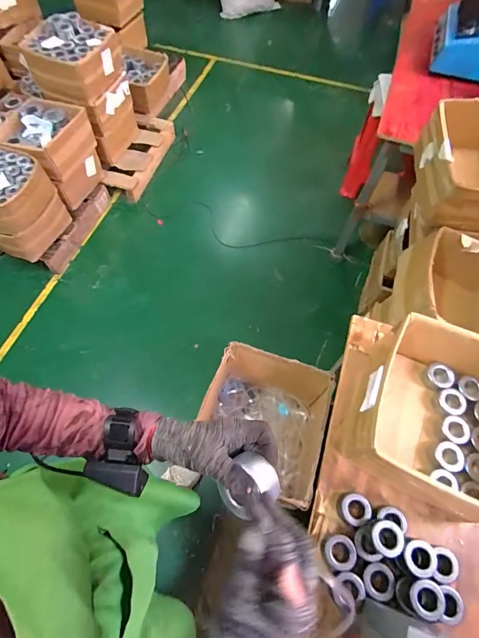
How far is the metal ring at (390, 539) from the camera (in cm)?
67.1
